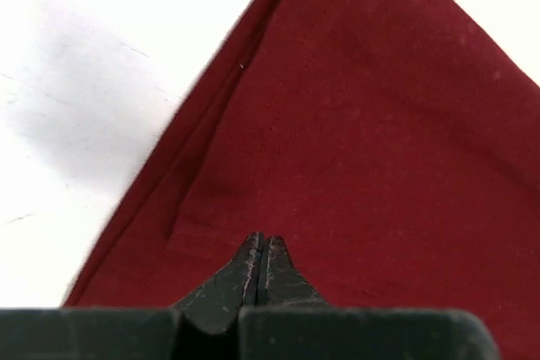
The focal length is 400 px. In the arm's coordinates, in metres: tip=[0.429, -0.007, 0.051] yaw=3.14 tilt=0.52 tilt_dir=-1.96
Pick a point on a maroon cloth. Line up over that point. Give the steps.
Maroon cloth: at (357, 124)
Spot straight below the gripper: (254, 209)
Gap right in the image ≈ 0.045 m
Gap up in the image ≈ 0.036 m
Image right, in the arm's axes = (cos(yaw), sin(yaw)) = (cos(3.14), sin(3.14)) = (-1.000, 0.002)
Image up, in the arm's axes = (-sin(yaw), cos(yaw)) = (-0.002, -1.000)
Move = gap right × image right + gap up × image up = 0.045 × (-1.000, 0.002) + 0.036 × (-0.002, -1.000) = (-0.045, -0.036) m
Target = tip + move = (0.429, -0.007) + (-0.045, -0.036) = (0.384, -0.043) m
Distance to move = √((-0.045)² + (-0.036)²) = 0.058 m
Lined up before the move (within 0.02 m)? 0.058 ≥ 0.02, so no
